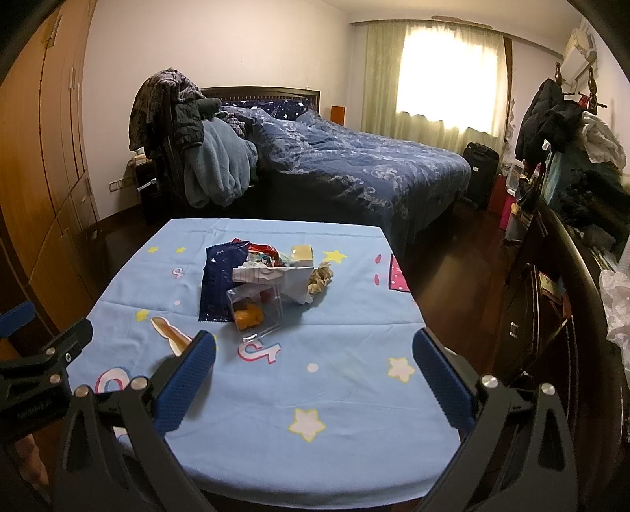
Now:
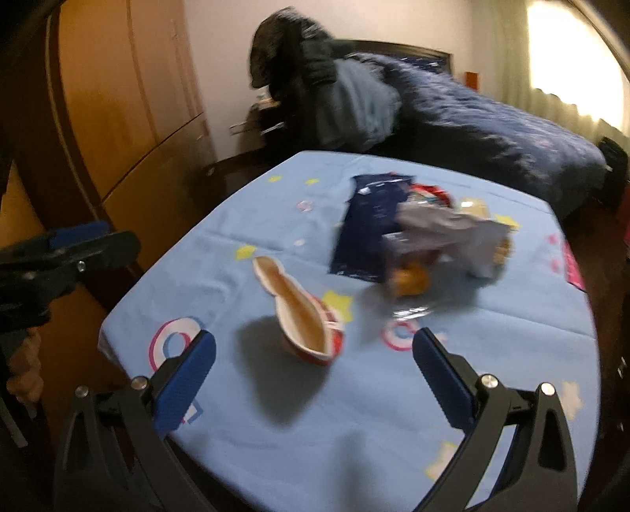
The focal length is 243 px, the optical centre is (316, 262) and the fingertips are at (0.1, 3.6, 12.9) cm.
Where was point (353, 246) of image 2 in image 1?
[210, 301]
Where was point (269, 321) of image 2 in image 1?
[169, 359]
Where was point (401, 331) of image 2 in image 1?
[250, 349]
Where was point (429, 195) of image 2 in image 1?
[261, 253]
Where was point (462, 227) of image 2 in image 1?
[274, 277]
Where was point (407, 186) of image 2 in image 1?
[246, 248]
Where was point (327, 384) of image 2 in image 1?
[212, 389]
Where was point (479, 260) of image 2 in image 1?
[295, 295]
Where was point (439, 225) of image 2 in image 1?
[259, 278]
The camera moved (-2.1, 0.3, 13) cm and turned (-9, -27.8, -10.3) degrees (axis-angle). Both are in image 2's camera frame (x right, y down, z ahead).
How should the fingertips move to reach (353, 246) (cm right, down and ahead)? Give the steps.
Same point in image 1: (210, 301)
Lens distortion: too large to triangulate
Estimated depth ≈ 24.3 cm
Right of the camera = (x - centre x) · depth / focal length = (353 - 316) · 24.3 / 243 = 3.7 cm
Down from the camera = (y - centre y) · depth / focal length = (246 - 262) · 24.3 / 243 = -1.6 cm
From the fingertips = (right, down, depth) - fingertips = (3.7, -1.6, 24.3) - (0.1, 3.6, 12.9) = (3.6, -5.2, 11.4) cm
Between the fingers? no
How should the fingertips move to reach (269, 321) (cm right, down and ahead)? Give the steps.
Same point in image 1: (169, 359)
Lens distortion: too large to triangulate
Estimated depth ≈ 21.2 cm
Right of the camera ≈ -4.2 cm
Down from the camera ≈ 5.4 cm
From the fingertips = (right, down, depth) - fingertips = (-4.2, 5.4, 21.2) - (0.1, 3.6, 12.9) = (-4.3, 1.8, 8.3) cm
Between the fingers? no
